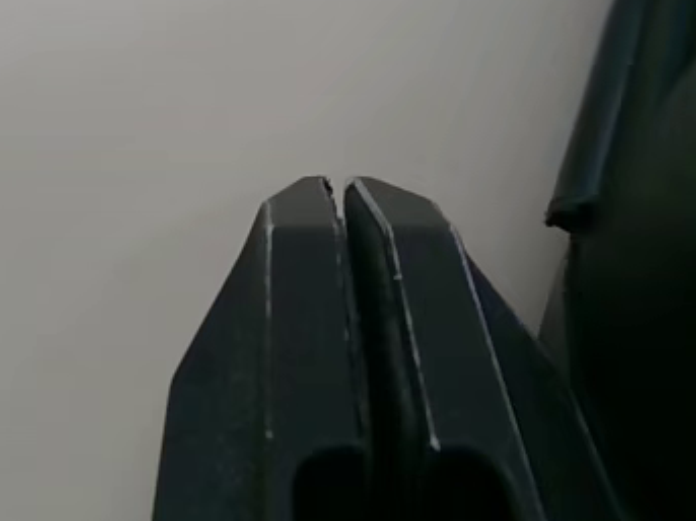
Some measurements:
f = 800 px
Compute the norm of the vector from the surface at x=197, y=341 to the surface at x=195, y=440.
0.009 m

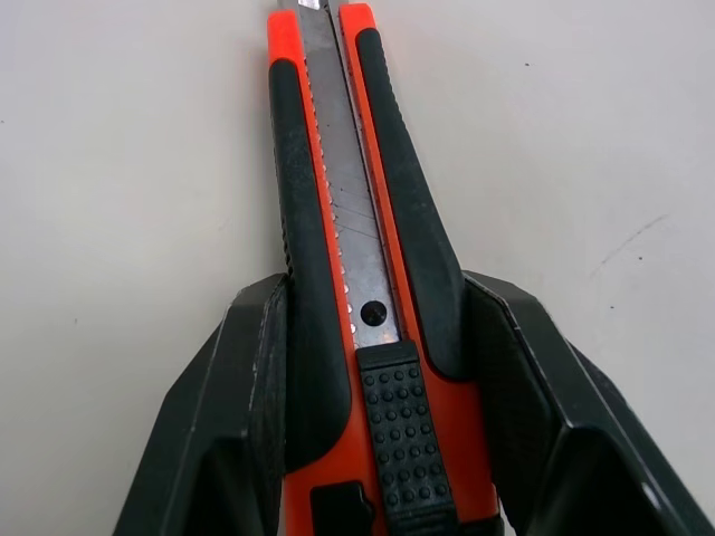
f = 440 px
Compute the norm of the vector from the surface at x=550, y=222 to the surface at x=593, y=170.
0.021 m

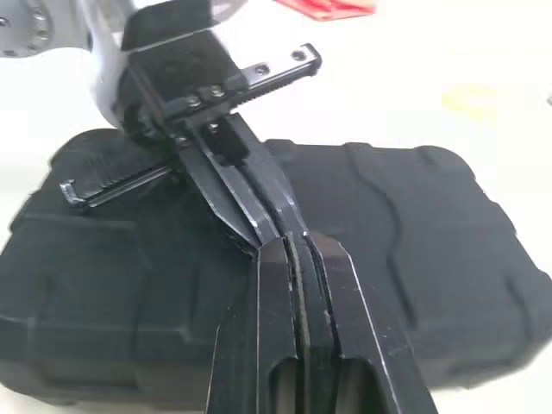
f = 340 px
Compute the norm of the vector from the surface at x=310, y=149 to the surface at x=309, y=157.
0.008 m

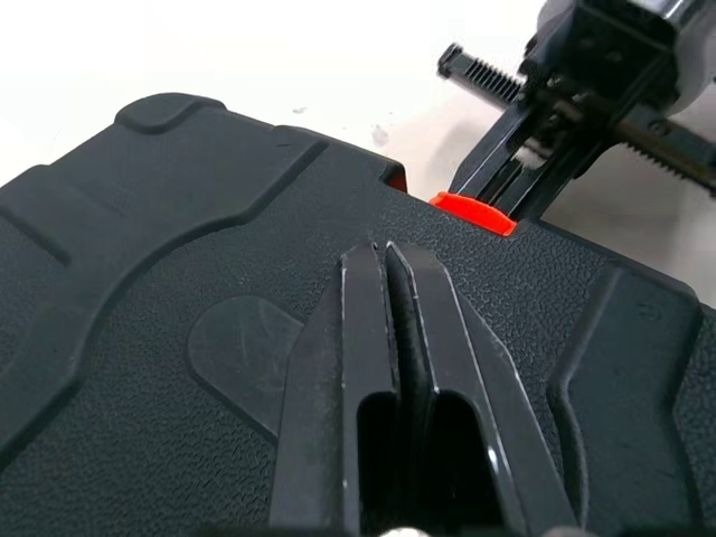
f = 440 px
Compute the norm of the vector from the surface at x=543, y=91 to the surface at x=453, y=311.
0.127 m

